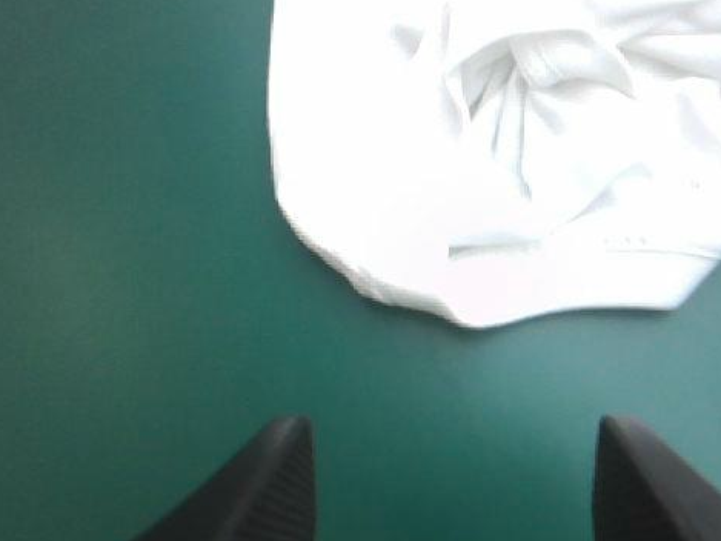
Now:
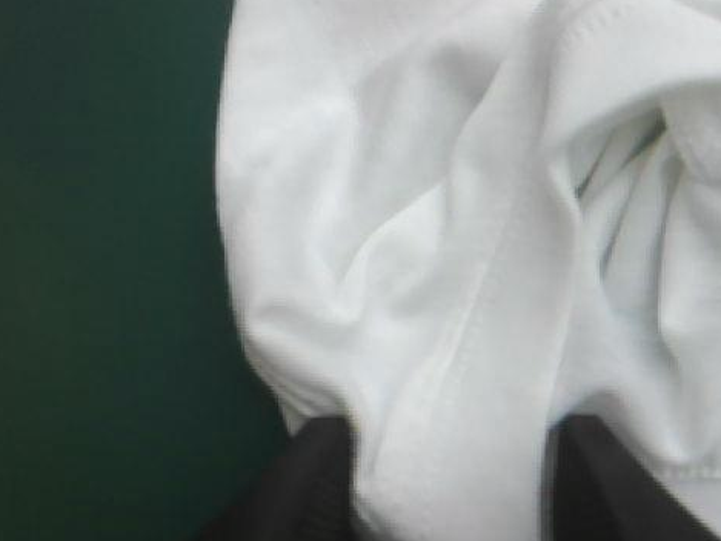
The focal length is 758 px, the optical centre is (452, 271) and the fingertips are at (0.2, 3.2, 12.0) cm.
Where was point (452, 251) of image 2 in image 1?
[403, 139]
